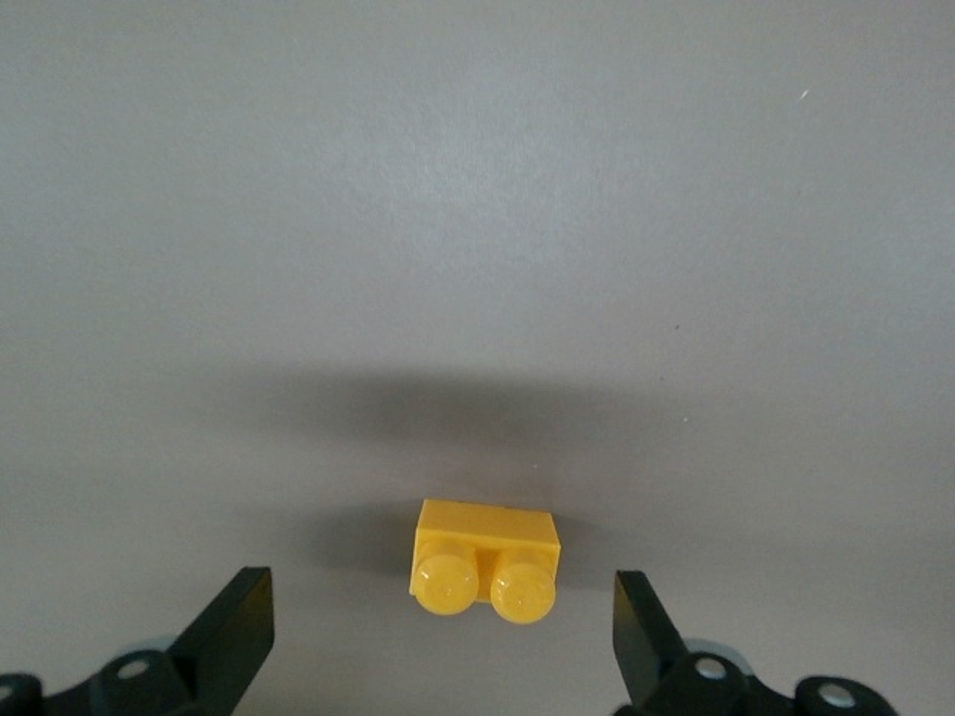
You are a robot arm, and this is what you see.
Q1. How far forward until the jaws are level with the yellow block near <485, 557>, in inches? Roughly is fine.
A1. 3

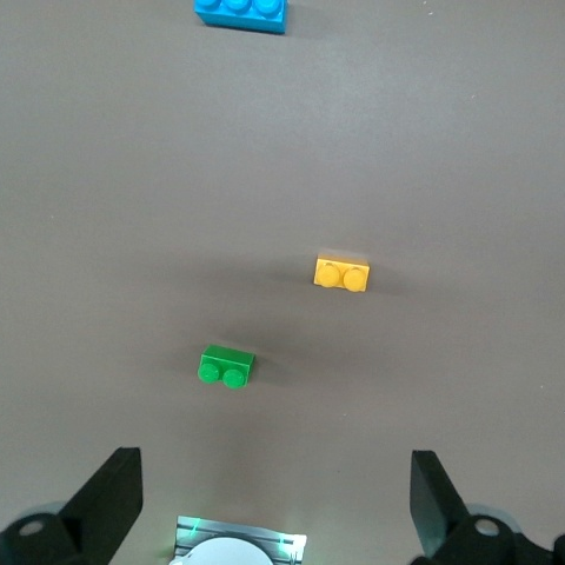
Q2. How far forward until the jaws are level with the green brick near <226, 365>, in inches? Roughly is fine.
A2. 16

